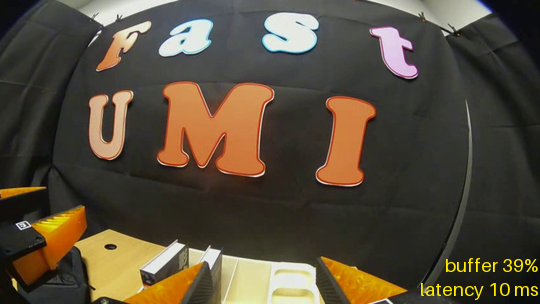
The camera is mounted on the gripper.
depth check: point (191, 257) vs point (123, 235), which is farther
point (123, 235)

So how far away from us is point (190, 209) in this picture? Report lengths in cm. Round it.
65

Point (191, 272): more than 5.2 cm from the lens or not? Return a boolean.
true

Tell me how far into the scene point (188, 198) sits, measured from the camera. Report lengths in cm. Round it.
64

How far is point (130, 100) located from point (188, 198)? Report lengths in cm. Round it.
48

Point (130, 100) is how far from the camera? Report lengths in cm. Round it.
63

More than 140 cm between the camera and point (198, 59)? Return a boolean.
false

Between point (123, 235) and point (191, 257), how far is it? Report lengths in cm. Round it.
55

